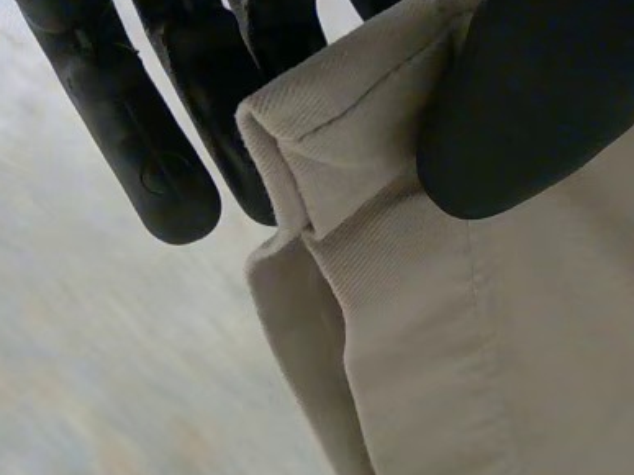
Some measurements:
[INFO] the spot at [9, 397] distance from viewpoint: 0.574 m.
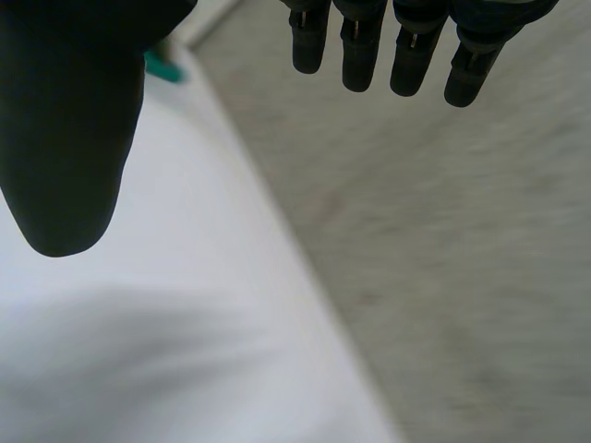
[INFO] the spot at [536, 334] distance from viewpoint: 0.503 m.
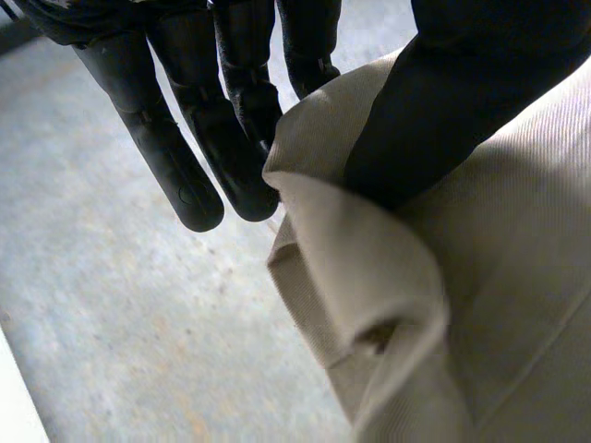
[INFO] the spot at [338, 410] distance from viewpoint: 0.640 m.
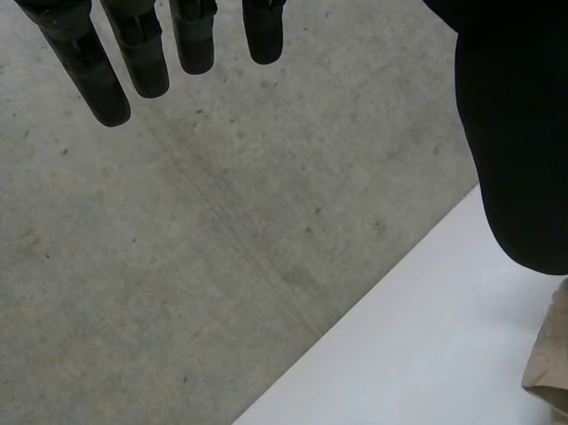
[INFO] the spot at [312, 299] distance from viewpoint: 0.713 m.
